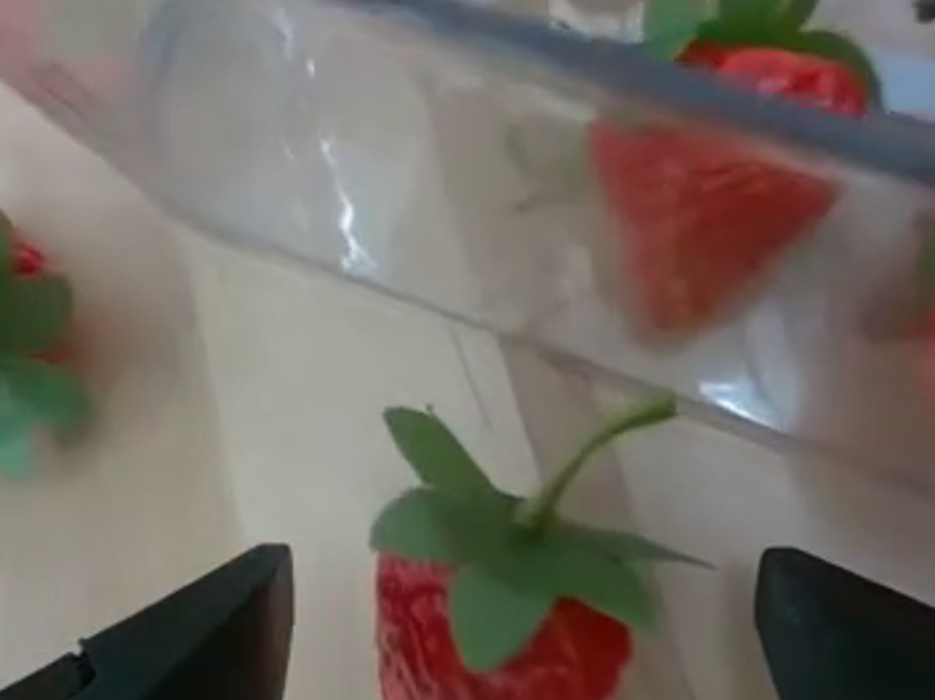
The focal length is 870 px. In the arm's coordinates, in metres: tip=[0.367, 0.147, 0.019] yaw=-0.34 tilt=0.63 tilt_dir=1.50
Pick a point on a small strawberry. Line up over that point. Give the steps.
Small strawberry: pixel (510, 586)
Where the gripper would land: (529, 582)
Error right in the picture ≈ 0.000 m
Error up in the picture ≈ -0.002 m
Picture right, in the arm's axes = (cos(yaw), sin(yaw)) = (cos(-0.34), sin(-0.34)) = (0.943, -0.333)
Picture up, in the arm's axes = (-sin(yaw), cos(yaw)) = (0.333, 0.943)
Move = error right × picture right + error up × picture up = 0.000 × (0.943, -0.333) + (-0.002) × (0.333, 0.943) = (-0.001, -0.002) m
Goal = tip + move = (0.367, 0.147) + (-0.001, -0.002) = (0.366, 0.145) m
Distance to move = √((-0.001)² + (-0.002)²) = 0.002 m
Already lined up (within 0.02 m)? 0.002 < 0.02, so yes
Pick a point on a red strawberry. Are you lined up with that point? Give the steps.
Red strawberry: pixel (712, 206)
Where the gripper would land: (529, 582)
Error right in the picture ≈ 0.024 m
Error up in the picture ≈ 0.046 m
Picture right, in the arm's axes = (cos(yaw), sin(yaw)) = (cos(-0.34), sin(-0.34)) = (0.943, -0.333)
Picture up, in the arm's axes = (-sin(yaw), cos(yaw)) = (0.333, 0.943)
Move = error right × picture right + error up × picture up = 0.024 × (0.943, -0.333) + 0.046 × (0.333, 0.943) = (0.038, 0.035) m
Goal = tip + move = (0.367, 0.147) + (0.038, 0.035) = (0.405, 0.182) m
Distance to move = √(0.038² + 0.035²) = 0.052 m
Lined up (within 0.02 m)? 0.052 ≥ 0.02, so no
